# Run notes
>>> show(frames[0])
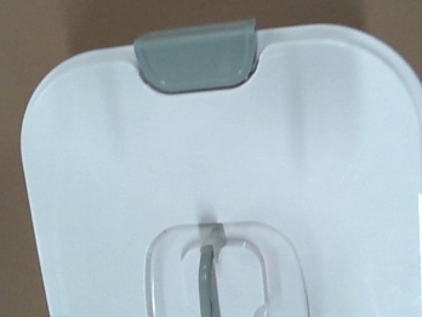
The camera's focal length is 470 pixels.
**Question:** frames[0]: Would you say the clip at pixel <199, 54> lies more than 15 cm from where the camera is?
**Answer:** yes

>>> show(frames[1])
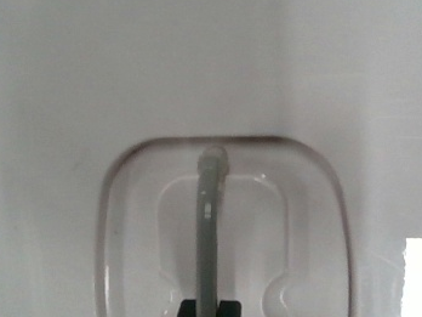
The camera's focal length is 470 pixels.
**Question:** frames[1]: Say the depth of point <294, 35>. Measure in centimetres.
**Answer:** roughly 15.9 cm

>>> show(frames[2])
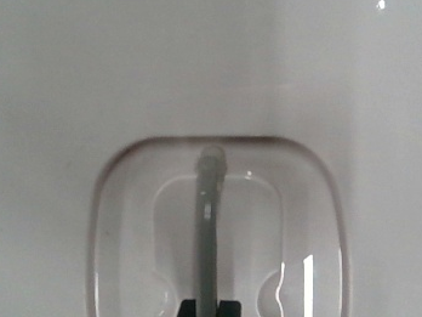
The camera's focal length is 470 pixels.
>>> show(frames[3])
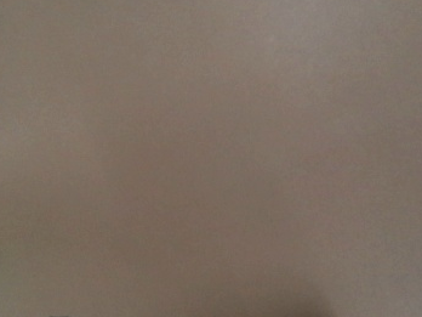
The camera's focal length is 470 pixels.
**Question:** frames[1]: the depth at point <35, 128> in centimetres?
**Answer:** roughly 17.9 cm

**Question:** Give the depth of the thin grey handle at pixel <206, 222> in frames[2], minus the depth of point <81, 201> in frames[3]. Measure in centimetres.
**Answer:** -42.8 cm

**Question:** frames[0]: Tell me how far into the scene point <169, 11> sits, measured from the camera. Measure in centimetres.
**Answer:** roughly 40.5 cm

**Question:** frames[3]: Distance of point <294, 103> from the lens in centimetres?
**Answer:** roughly 55.5 cm

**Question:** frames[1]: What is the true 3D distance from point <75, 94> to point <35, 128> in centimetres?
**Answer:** roughly 2.1 cm

